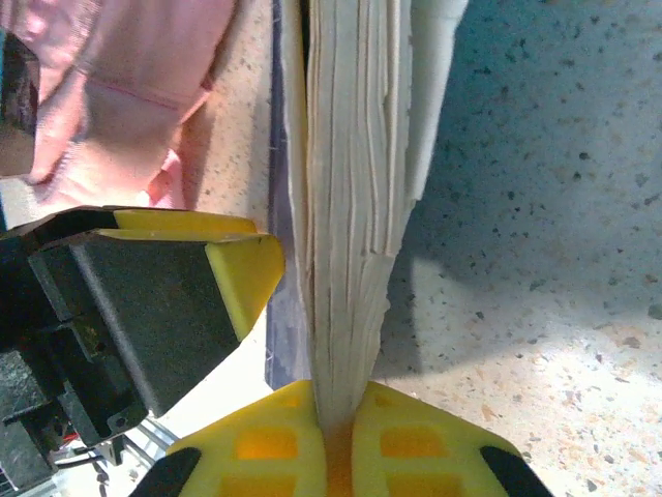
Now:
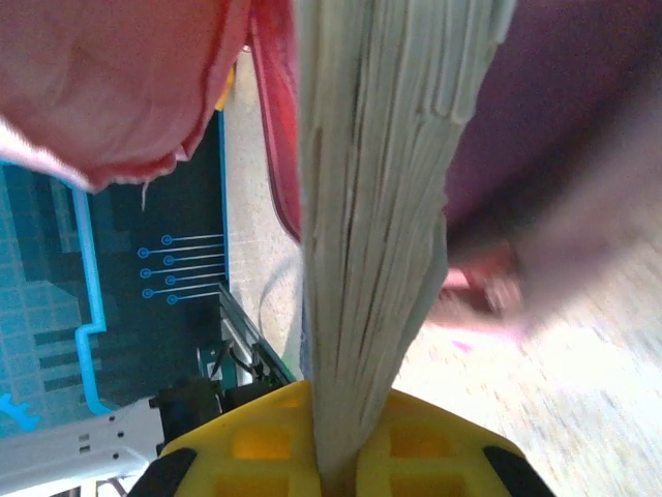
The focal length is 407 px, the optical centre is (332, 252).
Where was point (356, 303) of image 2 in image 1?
moved
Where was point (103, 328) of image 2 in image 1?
out of view
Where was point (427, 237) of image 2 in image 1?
moved
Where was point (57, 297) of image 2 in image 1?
out of view
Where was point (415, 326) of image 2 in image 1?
moved
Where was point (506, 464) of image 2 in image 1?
on the gripper
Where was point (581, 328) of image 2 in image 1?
[209, 172]
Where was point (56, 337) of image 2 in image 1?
out of view
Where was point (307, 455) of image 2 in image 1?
on the gripper
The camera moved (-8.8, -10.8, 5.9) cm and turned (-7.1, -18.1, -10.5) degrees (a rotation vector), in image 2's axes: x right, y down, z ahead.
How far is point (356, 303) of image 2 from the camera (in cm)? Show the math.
In image 1: it moved, so can't triangulate
Depth by eye ≈ 6.1 cm
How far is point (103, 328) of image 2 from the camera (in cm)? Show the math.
In image 1: out of view, so can't triangulate
Depth by eye ≈ 67.7 cm
